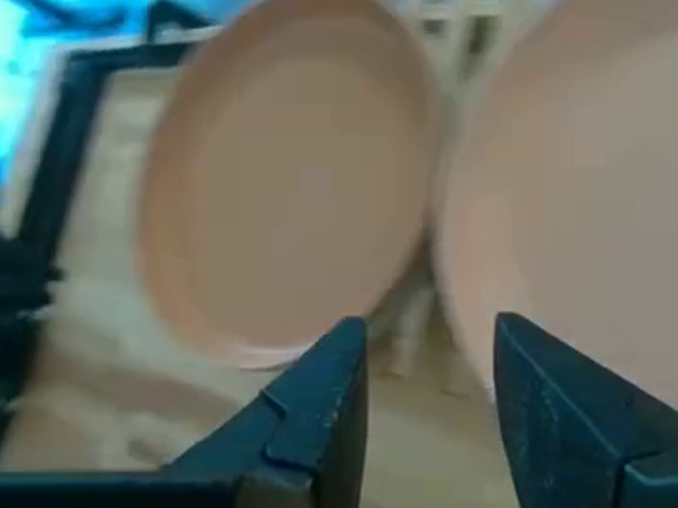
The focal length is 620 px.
What depth does the camera see the surface at (642, 426) at? In meters, please.
Answer: 0.065 m
What depth does the camera see the surface at (428, 138) at? In meters, please.
Answer: 0.238 m
What depth does the camera see the surface at (84, 344) at? In meters, please.
Answer: 0.697 m
What depth does the camera see the surface at (394, 451) at? In meters, please.
Answer: 0.455 m
What depth does the camera see the surface at (449, 220) at? In meters, please.
Answer: 0.226 m
What depth does the camera see the surface at (535, 348) at? In meters, please.
Answer: 0.087 m
Determine whether the surface at (268, 268) is positioned at a distance of less than 0.7 m from the camera.
Answer: yep
I'm wondering how far the surface at (535, 348) is from the surface at (449, 220). In meters, please.
Answer: 0.141 m
